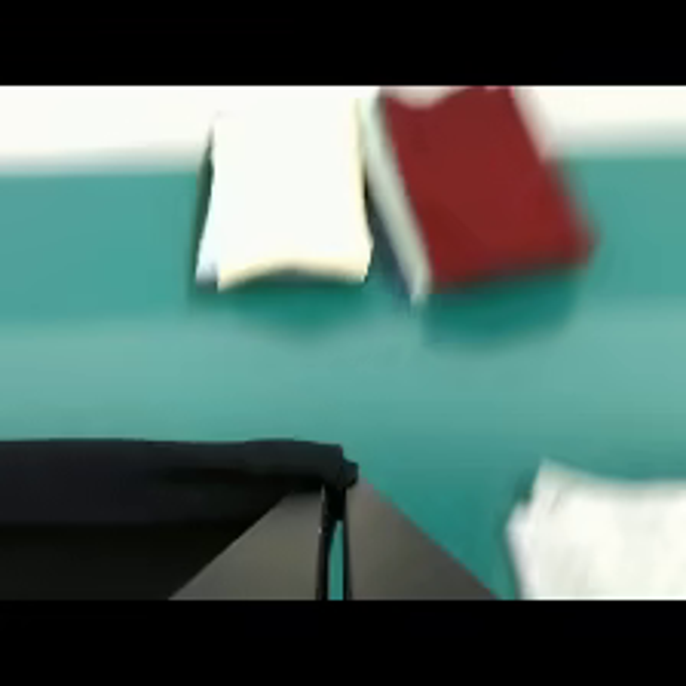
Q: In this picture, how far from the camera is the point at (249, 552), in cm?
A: 11.9cm
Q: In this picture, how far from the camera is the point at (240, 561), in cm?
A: 11.6cm
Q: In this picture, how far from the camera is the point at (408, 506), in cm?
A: 61.5cm
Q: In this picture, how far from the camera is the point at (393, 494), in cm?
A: 62.4cm
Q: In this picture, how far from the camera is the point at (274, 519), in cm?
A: 13.5cm
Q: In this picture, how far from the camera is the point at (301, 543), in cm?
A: 12.4cm
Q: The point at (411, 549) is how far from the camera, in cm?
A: 12.2cm
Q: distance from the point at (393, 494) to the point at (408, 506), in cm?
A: 1.8cm
